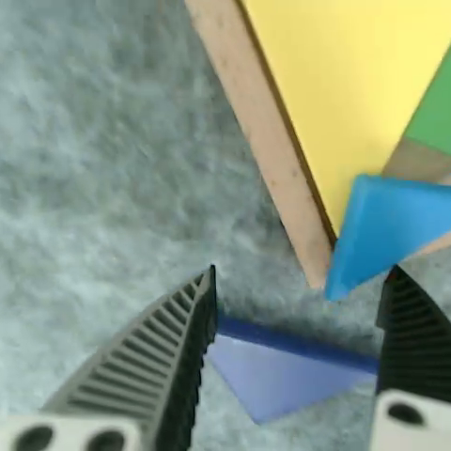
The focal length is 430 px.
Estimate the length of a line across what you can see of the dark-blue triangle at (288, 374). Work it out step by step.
True size: about 2.9 cm
Opposite edges: (275, 418), (300, 335)
Apparent size = sqrt((300 - 275)^2 + (418 - 335)^2) = 87 px
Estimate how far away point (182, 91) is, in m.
0.100
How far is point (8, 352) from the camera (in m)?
0.139
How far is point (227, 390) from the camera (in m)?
0.141
